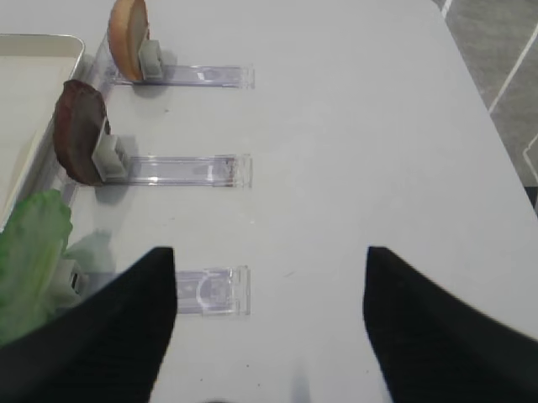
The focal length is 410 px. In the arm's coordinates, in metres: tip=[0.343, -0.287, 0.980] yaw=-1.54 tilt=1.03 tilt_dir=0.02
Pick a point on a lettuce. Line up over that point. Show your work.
Lettuce: pixel (34, 252)
Going straight down, the gripper lands: below the image
Gap right in the image ≈ -0.152 m
Gap up in the image ≈ 0.077 m
Image right, in the arm's axes = (cos(yaw), sin(yaw)) = (cos(-1.54), sin(-1.54)) = (0.031, -1.000)
Image up, in the arm's axes = (-sin(yaw), cos(yaw)) = (1.000, 0.031)
Move = gap right × image right + gap up × image up = -0.152 × (0.031, -1.000) + 0.077 × (1.000, 0.031) = (0.072, 0.154) m
Goal = tip + move = (0.343, -0.287) + (0.072, 0.154) = (0.415, -0.133) m
Distance to move = √(0.072² + 0.154²) = 0.170 m
Lined up to begin with (within 0.02 m)? 0.170 ≥ 0.02, so no
